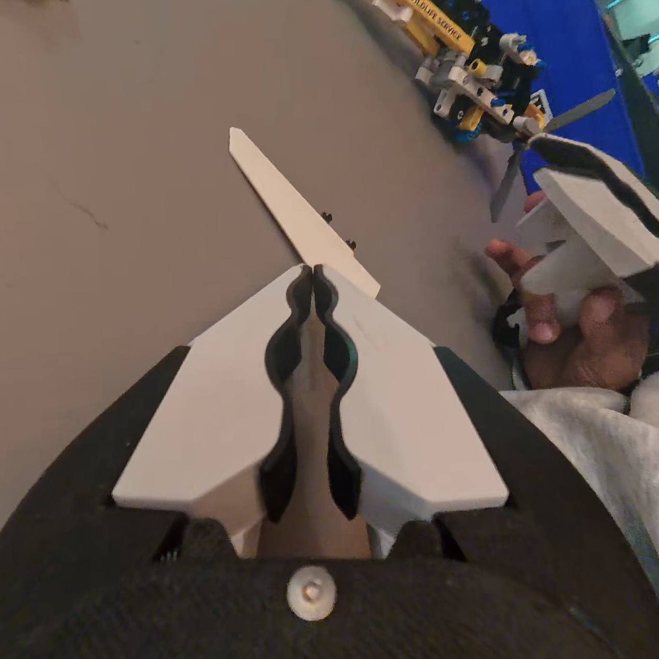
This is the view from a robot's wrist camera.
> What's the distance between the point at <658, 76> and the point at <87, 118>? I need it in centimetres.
About 280.0 centimetres
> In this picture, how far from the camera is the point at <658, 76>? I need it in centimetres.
About 202.0 centimetres
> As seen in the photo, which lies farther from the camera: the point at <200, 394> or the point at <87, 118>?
The point at <87, 118>
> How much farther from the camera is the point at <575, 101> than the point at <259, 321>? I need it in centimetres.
About 31.2 centimetres
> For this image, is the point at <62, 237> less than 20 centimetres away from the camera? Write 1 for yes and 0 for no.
1
